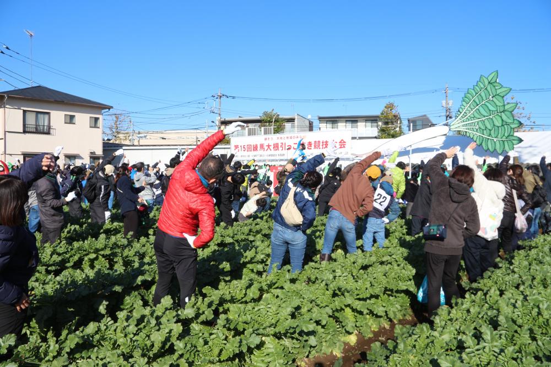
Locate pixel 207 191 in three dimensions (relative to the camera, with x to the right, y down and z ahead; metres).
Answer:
(-0.71, 0.09, 4.24)

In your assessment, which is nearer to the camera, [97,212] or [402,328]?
[402,328]

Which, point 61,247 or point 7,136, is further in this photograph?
point 7,136

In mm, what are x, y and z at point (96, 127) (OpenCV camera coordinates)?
(-15224, -4785, 34438)

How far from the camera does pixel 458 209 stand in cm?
478

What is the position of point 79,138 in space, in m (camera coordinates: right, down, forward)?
(-16.24, -3.69, 33.44)

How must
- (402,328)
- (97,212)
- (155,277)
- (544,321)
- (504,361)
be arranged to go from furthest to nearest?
(97,212), (155,277), (402,328), (544,321), (504,361)

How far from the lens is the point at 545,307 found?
12.1 ft

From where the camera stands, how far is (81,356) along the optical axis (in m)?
3.33

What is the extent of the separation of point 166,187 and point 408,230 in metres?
6.30

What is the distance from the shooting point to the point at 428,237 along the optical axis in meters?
4.79

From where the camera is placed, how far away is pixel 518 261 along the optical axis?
582 cm

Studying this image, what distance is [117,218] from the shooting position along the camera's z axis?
1148 centimetres

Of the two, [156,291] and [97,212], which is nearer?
[156,291]

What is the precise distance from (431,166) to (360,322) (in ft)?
7.24

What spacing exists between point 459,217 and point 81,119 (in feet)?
114

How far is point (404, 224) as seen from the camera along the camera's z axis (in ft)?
34.9

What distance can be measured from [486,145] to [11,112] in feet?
103

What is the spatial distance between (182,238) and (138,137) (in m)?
64.3

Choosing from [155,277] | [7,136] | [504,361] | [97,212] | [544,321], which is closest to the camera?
[504,361]

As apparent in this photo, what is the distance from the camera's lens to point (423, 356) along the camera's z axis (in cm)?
337

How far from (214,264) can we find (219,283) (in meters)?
0.29

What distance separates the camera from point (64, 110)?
32719mm
